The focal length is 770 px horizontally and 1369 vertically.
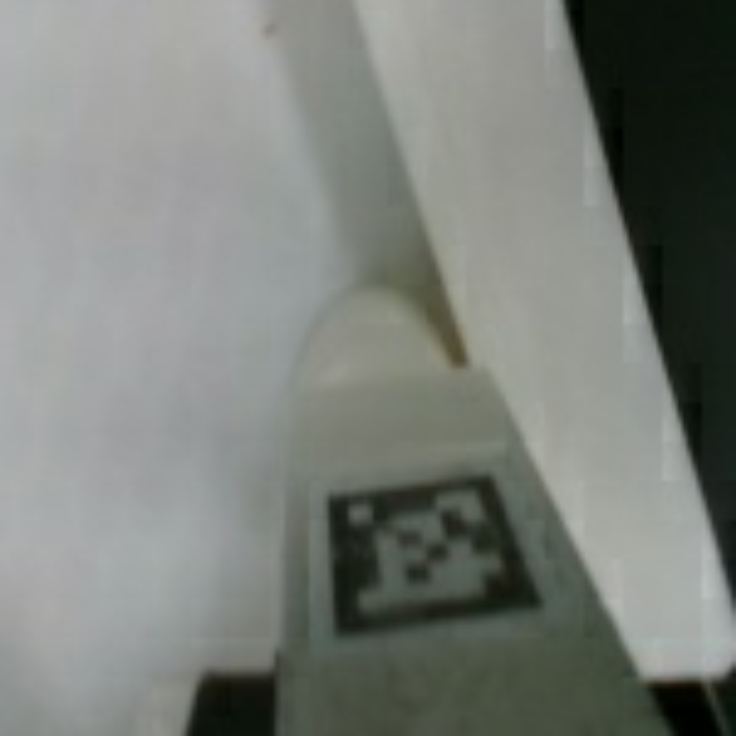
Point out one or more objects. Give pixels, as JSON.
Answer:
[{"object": "leg", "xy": [429, 512]}]

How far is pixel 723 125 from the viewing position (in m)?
0.145

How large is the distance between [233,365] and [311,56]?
35 millimetres

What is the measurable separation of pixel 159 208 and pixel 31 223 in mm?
22

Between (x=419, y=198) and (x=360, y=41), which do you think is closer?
(x=419, y=198)

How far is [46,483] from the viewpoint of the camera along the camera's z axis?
5.71 inches

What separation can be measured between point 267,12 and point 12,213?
0.160 feet

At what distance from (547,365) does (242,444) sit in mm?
58

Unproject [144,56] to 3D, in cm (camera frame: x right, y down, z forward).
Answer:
(-3.9, -3.0, 13.5)

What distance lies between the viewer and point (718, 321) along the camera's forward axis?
15.0 cm

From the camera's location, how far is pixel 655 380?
12.2 cm

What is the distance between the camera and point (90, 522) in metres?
0.147

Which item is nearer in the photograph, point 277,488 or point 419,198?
point 419,198

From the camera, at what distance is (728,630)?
131 millimetres

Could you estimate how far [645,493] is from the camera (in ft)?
0.409

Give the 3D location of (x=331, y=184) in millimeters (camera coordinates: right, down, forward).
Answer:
(-7, -19, 139)

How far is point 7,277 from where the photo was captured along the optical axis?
139 mm
